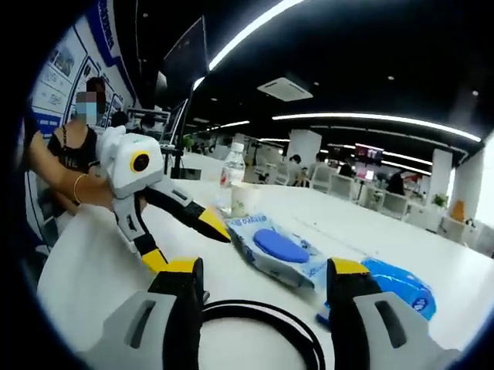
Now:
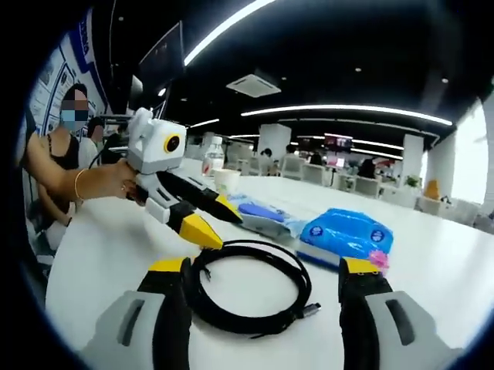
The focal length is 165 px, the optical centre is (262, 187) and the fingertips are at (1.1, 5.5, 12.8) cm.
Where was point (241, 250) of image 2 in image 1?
[243, 311]
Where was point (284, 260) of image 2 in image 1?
[293, 327]
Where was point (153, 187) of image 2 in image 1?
[124, 214]
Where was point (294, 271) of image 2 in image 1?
[304, 342]
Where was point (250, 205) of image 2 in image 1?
[270, 232]
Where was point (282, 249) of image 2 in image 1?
[292, 317]
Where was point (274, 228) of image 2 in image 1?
[294, 277]
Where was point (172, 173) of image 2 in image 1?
[154, 188]
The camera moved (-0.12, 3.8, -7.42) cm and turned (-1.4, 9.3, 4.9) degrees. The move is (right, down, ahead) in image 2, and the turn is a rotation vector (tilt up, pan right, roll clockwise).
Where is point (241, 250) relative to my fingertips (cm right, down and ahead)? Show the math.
Same point in image 1: (243, 311)
Lens distortion: too large to triangulate
Depth ≈ 19.6 cm
Right of the camera ≈ -2.7 cm
Down from the camera ≈ 8.1 cm
From the fingertips = (right, down, depth) − fingertips = (-2.7, 8.1, 19.6) − (1.1, 5.5, 12.8) = (-3.8, 2.6, 6.8) cm
Is that point where the fingertips would close? no
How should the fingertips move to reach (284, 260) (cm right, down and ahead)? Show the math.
Same point in image 1: (293, 327)
Lens distortion: too large to triangulate
Depth ≈ 18.8 cm
Right of the camera ≈ 2.7 cm
Down from the camera ≈ 9.1 cm
From the fingertips = (right, down, depth) − fingertips = (2.7, 9.1, 18.8) − (1.1, 5.5, 12.8) = (1.6, 3.6, 6.0) cm
Is that point where the fingertips would close? no
